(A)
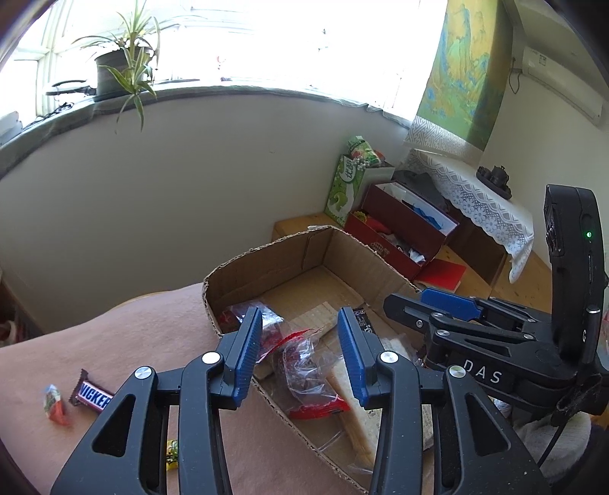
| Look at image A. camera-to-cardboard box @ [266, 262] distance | 0.231 m. |
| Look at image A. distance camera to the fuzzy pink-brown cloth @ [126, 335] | 0.177 m. |
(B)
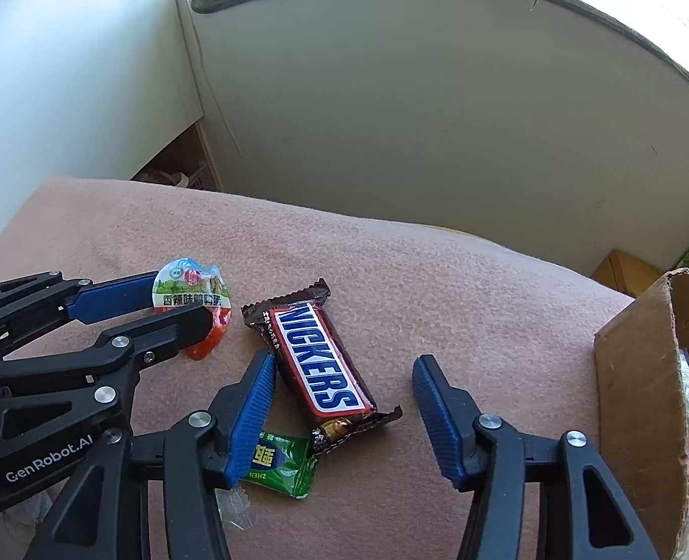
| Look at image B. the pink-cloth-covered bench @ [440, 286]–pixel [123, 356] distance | 0.139 m. |
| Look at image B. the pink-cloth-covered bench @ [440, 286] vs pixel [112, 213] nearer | The pink-cloth-covered bench @ [440, 286]. |
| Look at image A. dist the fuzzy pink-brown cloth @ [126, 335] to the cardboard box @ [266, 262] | 0.168 m. |
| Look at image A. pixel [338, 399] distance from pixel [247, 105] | 0.586 m. |
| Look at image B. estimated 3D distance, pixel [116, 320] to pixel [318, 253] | 0.123 m. |
